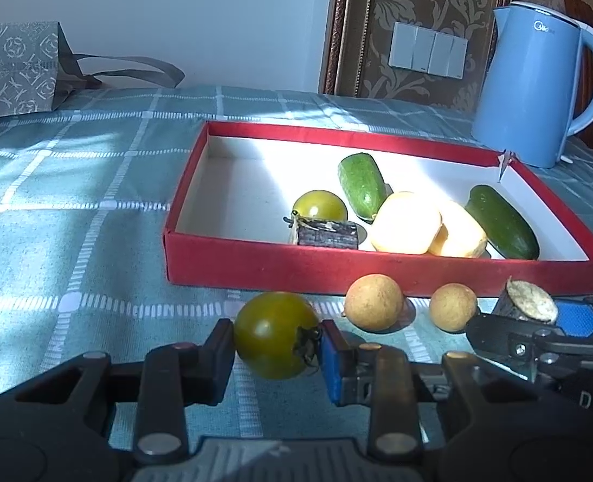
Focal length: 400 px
Taking 200 mm as the threshold, is the point at (x=424, y=159) beyond it from the camera?
a. No b. Yes
b.
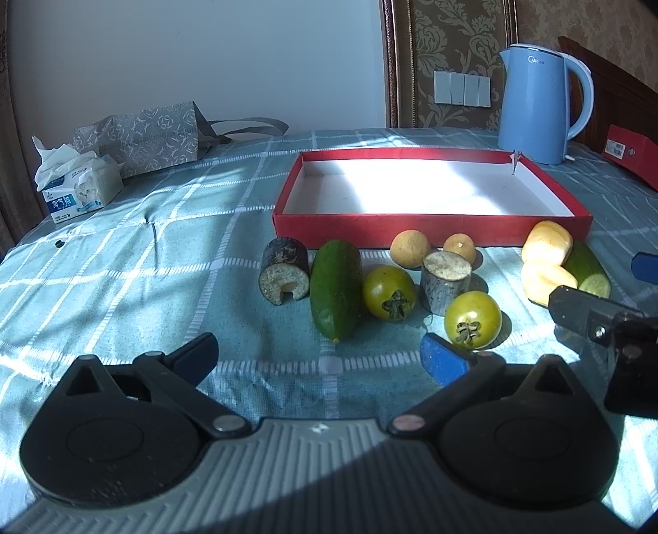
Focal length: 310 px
Taking 560 mm as the threshold, is the point at (x=391, y=210) beyond it from the camera?
a. Yes b. No
b.
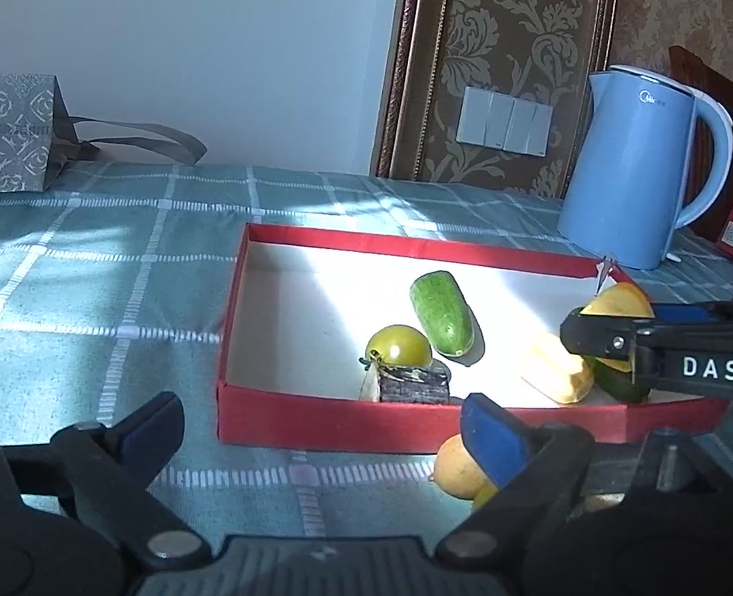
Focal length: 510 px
Taking 1400 mm as the threshold, is the point at (x=474, y=217) beyond it from the camera?
a. Yes b. No
b.
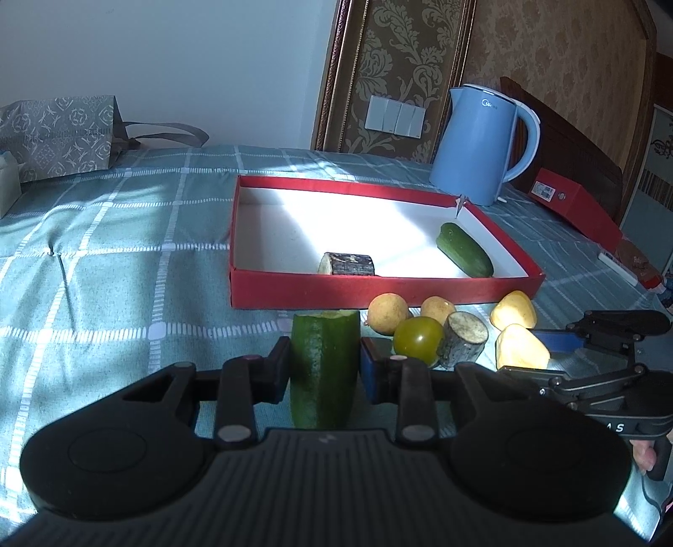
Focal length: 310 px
Taking 1000 mm as the threshold, is the point at (x=357, y=148) beyond it from the camera?
a. Yes b. No
b.
